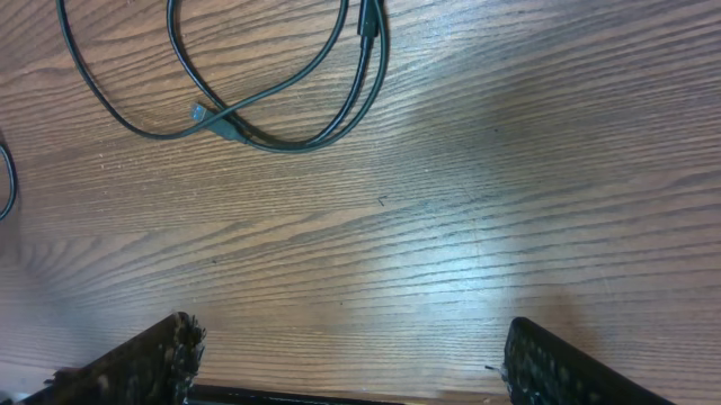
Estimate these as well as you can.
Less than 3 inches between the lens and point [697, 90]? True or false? False.
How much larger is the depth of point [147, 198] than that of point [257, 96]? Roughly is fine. 3 inches.
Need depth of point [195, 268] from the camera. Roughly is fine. 14 inches.
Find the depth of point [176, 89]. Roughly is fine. 11 inches.
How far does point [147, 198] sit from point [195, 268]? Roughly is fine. 3 inches.
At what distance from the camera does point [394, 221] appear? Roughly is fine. 10 inches.
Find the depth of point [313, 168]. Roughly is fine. 11 inches.
